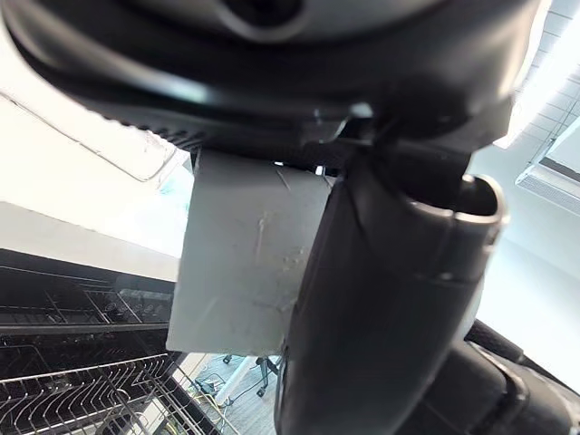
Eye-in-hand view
1. If I'm looking through this camera, how far away is pixel x=294, y=402, in m?
0.088 metres
2. If I'm looking through this camera, how far away is pixel x=333, y=217, in m?
0.069 metres
3. If I'm looking through this camera, how far away is pixel x=7, y=417, in m?
0.380 metres
